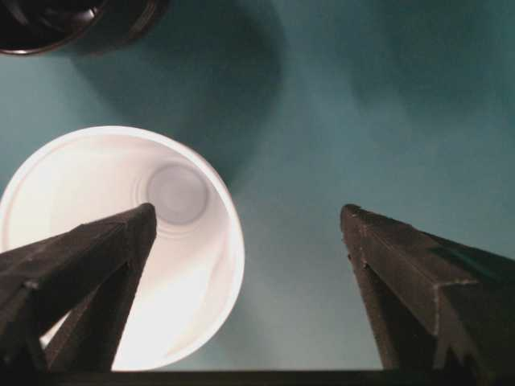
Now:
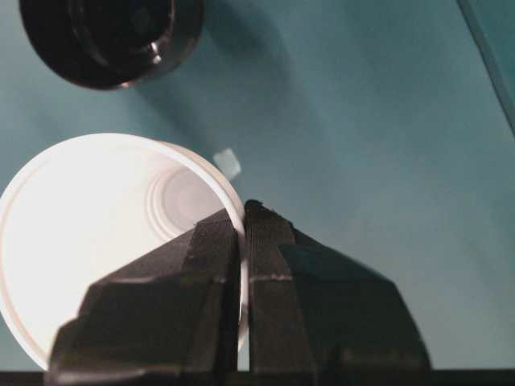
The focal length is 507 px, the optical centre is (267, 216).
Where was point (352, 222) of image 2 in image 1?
hidden
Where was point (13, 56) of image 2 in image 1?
out of view
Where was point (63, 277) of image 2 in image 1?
out of view
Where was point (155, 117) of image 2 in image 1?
[98, 106]
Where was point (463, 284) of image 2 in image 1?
hidden
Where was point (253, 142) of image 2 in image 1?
[230, 146]
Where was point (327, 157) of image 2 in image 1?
[331, 171]
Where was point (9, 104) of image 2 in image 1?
out of view
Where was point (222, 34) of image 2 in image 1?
out of view
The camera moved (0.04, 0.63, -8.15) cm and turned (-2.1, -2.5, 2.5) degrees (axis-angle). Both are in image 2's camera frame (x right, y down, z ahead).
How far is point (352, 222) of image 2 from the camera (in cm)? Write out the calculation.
Match in image 1: hidden, so can't triangulate
Estimated depth ≈ 30.9 cm
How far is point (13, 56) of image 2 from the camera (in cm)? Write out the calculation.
Match in image 1: out of view, so can't triangulate
Estimated depth ≈ 29.7 cm
